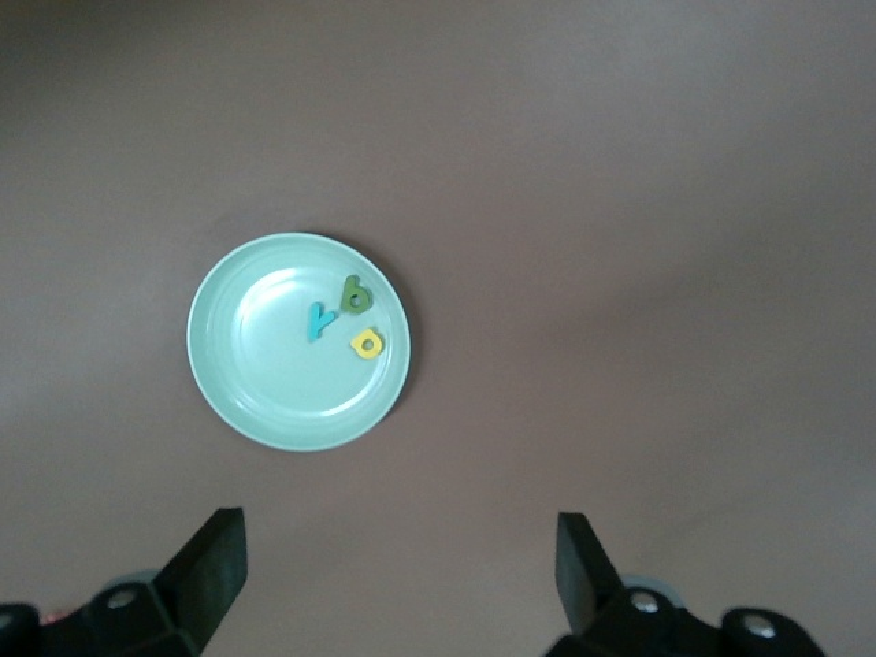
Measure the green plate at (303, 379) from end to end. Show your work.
True span ≈ 19.7 cm
Opposite edges: (188, 342), (409, 342)
Span in pixels = 409 - 188 = 221 px
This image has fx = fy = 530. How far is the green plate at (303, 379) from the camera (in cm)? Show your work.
Depth = focal length × true span / span in pixels = 530 × 19.7 / 221 = 47.2 cm
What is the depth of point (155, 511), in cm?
53.0
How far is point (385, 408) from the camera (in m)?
0.484
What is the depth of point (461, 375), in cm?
50.0
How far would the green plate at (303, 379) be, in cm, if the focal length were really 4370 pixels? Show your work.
Depth = focal length × true span / span in pixels = 4370 × 19.7 / 221 = 389.5 cm
